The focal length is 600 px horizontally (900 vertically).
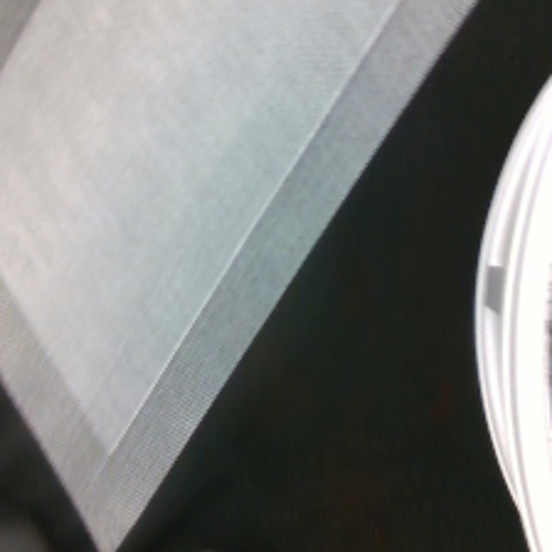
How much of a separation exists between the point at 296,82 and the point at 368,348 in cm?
14.9

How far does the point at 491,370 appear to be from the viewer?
414 mm

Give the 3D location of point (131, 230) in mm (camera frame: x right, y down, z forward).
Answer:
(-127, -25, 502)

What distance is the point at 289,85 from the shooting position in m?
0.474

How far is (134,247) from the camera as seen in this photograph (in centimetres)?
50.1

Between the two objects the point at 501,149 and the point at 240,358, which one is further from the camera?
the point at 240,358

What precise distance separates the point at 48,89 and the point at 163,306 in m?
0.160

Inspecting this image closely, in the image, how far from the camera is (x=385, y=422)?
0.458 metres

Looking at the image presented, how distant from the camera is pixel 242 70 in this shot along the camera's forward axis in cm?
48.2

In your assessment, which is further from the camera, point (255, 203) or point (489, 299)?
point (255, 203)

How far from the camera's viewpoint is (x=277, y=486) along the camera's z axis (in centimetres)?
47.4

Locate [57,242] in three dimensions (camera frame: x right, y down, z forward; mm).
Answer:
(-192, -19, 516)

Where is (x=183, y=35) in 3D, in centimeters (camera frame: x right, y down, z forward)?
(-8.2, -13.0, 49.3)

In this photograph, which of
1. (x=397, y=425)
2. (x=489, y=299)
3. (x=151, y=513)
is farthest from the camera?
(x=151, y=513)

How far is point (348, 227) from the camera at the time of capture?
463 mm

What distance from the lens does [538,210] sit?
0.272 meters

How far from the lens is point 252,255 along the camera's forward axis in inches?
18.90

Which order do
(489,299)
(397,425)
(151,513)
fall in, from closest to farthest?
(489,299), (397,425), (151,513)

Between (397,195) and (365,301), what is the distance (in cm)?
5.8

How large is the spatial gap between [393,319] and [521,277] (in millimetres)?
178

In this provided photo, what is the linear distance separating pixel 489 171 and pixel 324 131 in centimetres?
12.3

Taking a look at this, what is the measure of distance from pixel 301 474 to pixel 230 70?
0.221 m

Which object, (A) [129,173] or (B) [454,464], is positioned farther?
(A) [129,173]
